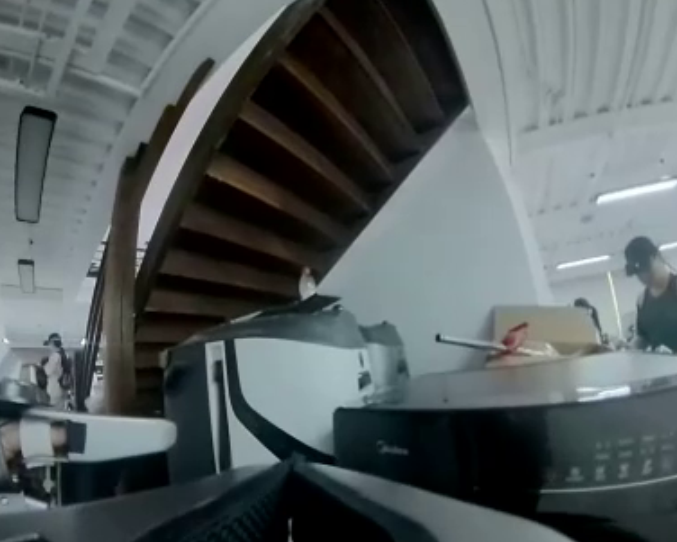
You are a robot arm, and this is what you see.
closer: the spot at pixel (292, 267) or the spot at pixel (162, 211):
the spot at pixel (162, 211)
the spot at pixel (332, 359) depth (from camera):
0.7 m
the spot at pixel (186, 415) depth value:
0.7 m
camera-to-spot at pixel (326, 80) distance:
1.3 m
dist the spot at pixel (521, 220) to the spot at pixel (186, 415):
2.2 m
